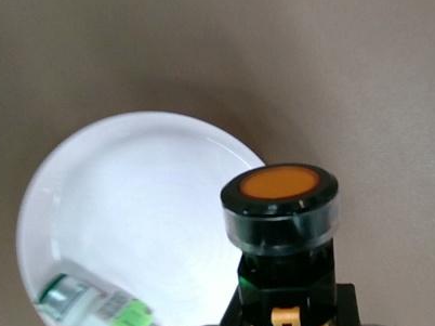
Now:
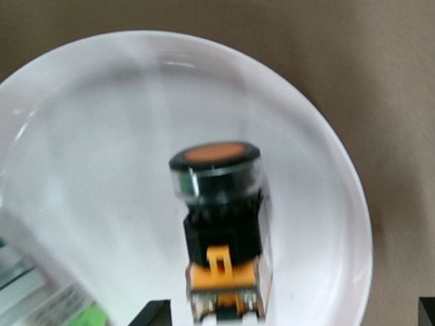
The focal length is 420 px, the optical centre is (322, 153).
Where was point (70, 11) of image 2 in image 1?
[62, 119]
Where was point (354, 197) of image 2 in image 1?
hidden
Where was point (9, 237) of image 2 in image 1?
[67, 271]
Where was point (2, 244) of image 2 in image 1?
[64, 275]
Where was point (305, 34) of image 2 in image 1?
[210, 86]
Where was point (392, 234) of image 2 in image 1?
hidden
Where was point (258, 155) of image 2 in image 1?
moved
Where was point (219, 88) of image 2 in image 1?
[167, 137]
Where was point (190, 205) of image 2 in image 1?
moved
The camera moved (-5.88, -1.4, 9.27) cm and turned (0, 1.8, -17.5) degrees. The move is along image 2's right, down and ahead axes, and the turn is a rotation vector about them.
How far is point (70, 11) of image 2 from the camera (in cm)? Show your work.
Same point in image 1: (62, 119)
Lens distortion: small
Corrected for the turn = (62, 119) rotated by (0, -1.8, 17.5) degrees = (66, 38)
Disparity in y = 38 - 11 = 27 px
Pixels from centre = 38 - 153 = -115 px
Depth = (focal length * move down - pixels from centre * move ahead) / disparity = (420 * (-1.4) - (-115) * 9.27) / 27 = (-588 - (-1066.05)) / 27 = 478.05 / 27 = 17.7 cm
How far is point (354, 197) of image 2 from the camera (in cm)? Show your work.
Same point in image 1: hidden, so can't triangulate
Depth ≈ 18.0 cm
